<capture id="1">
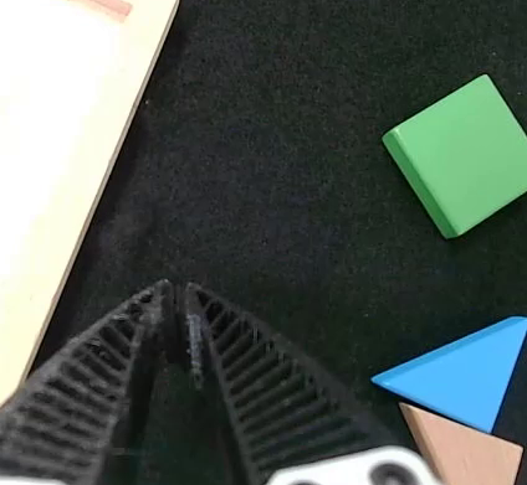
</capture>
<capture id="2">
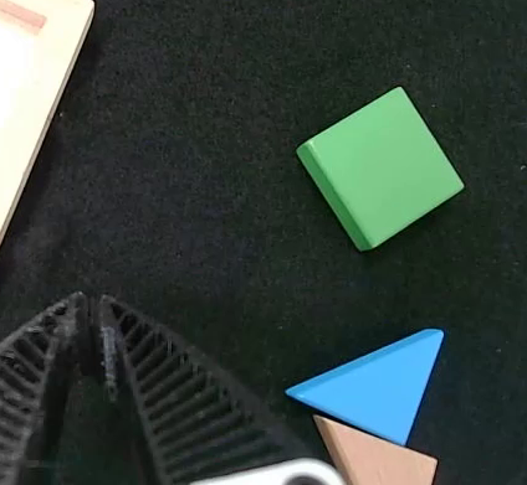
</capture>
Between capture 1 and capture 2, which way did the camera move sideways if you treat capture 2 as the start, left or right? left
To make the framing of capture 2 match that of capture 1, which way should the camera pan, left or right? left
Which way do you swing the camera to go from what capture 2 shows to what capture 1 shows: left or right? left
